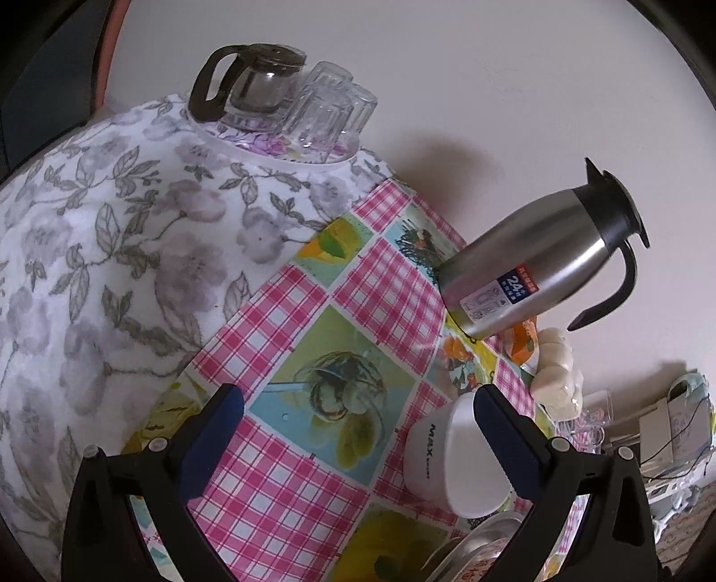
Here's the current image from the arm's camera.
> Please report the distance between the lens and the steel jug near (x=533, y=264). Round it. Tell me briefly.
Looking through the camera, the steel jug near (x=533, y=264) is about 24 centimetres away.
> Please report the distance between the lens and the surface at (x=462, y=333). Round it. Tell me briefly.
Looking through the camera, the surface at (x=462, y=333) is about 34 centimetres away.
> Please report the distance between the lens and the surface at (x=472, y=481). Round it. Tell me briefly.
Looking through the camera, the surface at (x=472, y=481) is about 16 centimetres away.
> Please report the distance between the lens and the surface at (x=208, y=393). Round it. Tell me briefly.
Looking through the camera, the surface at (x=208, y=393) is about 16 centimetres away.
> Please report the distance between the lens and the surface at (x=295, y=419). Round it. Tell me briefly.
Looking through the camera, the surface at (x=295, y=419) is about 19 centimetres away.
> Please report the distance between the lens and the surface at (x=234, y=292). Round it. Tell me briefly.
Looking through the camera, the surface at (x=234, y=292) is about 20 centimetres away.
